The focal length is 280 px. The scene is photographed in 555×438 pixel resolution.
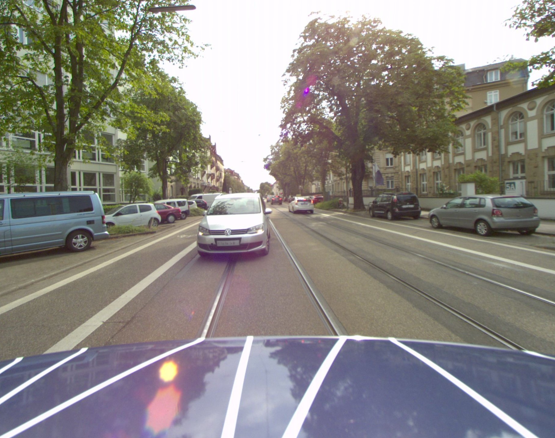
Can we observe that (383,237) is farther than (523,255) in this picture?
Yes

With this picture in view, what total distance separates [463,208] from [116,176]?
26.4 metres

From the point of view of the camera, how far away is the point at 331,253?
8.00 m

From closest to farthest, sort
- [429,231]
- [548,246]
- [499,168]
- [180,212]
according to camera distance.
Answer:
[548,246] → [429,231] → [180,212] → [499,168]

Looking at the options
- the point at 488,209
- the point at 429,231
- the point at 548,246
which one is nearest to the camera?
the point at 548,246

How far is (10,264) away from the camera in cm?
757

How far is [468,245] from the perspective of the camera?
949 centimetres

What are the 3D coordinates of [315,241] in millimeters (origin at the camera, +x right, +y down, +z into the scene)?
(1295, 771, 10271)

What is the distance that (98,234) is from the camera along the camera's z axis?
28.3ft

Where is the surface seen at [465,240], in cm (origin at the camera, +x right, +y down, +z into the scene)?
(640, 71, 1035)

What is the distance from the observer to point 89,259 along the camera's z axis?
7.75 metres

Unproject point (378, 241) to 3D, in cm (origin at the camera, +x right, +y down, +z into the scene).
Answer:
(339, 73, 1004)

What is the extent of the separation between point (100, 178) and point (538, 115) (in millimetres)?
33499

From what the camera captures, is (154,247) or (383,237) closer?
(154,247)

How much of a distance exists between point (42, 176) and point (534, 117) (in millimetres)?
33897

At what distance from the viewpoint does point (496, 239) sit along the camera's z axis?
10.5 metres

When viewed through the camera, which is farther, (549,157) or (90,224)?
(549,157)

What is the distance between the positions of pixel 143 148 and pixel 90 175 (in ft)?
36.9

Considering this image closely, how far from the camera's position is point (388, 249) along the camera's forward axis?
28.3 feet

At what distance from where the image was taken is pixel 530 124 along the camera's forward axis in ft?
66.3

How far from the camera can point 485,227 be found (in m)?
10.3

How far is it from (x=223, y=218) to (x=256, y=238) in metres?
1.33

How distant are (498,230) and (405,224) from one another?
5.75 m
